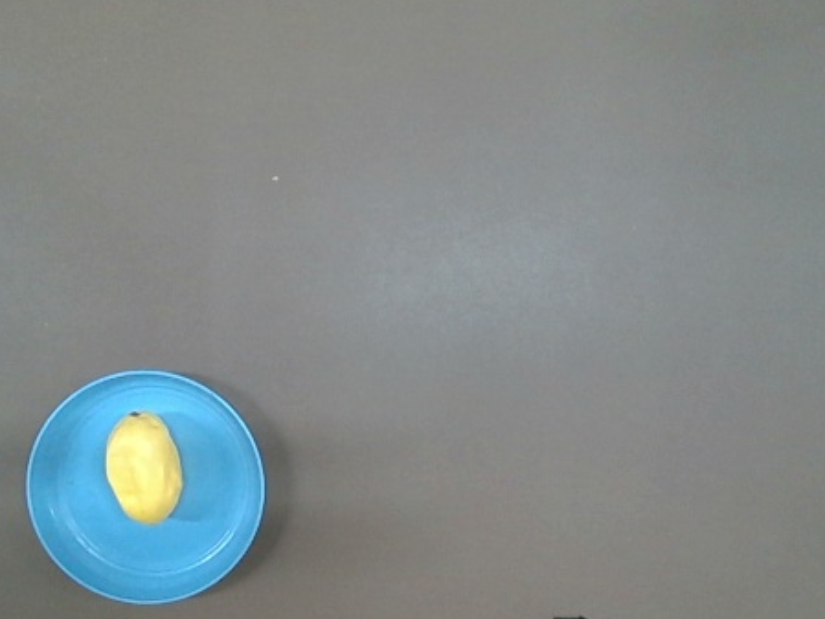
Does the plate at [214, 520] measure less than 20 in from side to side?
Yes.
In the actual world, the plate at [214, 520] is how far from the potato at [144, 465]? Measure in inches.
3.6 in.
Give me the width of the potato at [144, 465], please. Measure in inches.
2.2 in.
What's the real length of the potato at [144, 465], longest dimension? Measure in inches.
3.3 in.
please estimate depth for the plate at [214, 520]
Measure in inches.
24.1 in.
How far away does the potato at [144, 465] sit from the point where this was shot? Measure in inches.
21.8 in.
